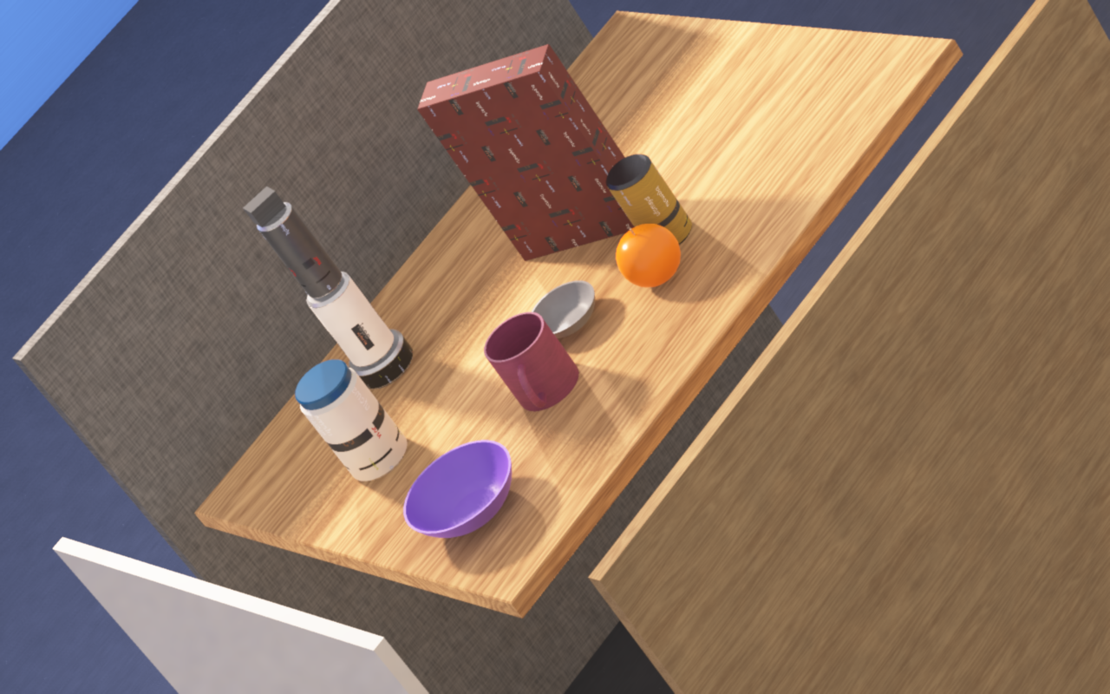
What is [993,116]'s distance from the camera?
423.6cm

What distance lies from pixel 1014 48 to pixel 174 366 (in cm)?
125.8

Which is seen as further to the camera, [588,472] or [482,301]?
[482,301]

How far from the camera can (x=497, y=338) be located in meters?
4.45

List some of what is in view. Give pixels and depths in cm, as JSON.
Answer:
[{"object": "block", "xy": [264, 206], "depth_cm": 451.0}]

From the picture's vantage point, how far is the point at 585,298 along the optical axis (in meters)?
4.54

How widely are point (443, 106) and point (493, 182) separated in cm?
13.8

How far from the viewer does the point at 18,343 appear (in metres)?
6.96

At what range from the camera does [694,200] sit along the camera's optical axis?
180.92 inches

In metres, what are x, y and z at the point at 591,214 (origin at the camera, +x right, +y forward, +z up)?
(0.049, 4.612, 0.175)

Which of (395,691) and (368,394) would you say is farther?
(368,394)

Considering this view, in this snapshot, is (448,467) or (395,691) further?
(448,467)

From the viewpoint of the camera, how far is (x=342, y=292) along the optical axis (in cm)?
457.6

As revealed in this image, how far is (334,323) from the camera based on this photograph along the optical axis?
15.076 feet

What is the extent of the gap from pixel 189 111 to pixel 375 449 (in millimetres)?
2938

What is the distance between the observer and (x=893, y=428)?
419.2cm

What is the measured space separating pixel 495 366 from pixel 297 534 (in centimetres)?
35.5

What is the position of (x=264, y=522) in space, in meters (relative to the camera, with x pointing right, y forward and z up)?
(-0.380, 4.571, -0.230)
